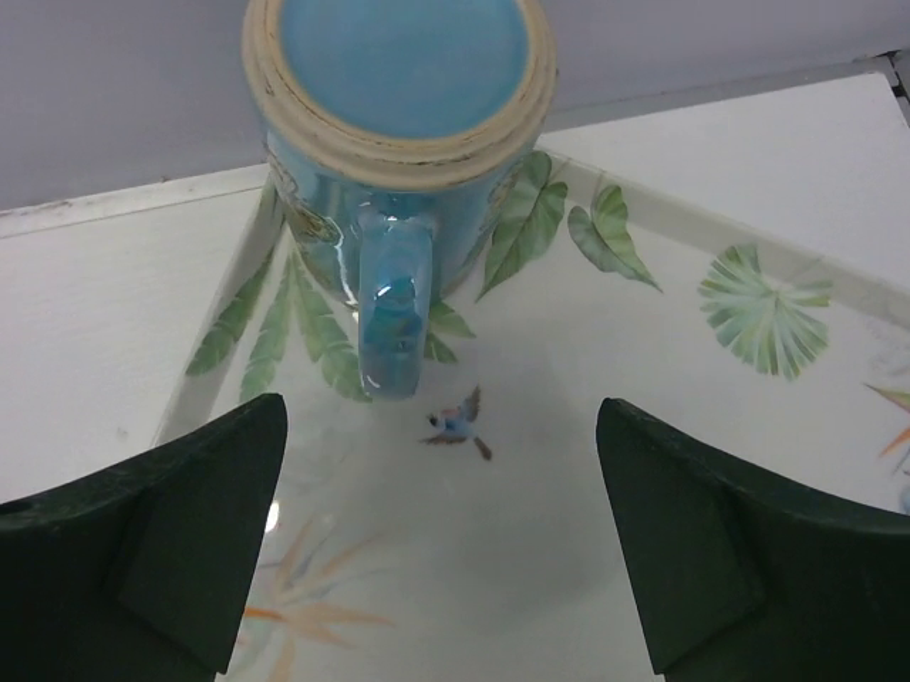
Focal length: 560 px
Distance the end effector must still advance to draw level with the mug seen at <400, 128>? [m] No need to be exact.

0.04m.

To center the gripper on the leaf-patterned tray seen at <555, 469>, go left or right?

Right.

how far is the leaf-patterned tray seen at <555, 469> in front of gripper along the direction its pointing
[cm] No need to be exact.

3cm.

